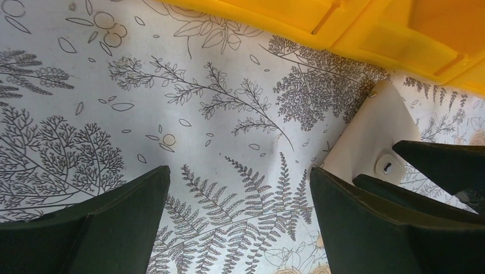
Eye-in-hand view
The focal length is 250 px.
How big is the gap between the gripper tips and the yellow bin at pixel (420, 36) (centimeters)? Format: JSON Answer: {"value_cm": 14}
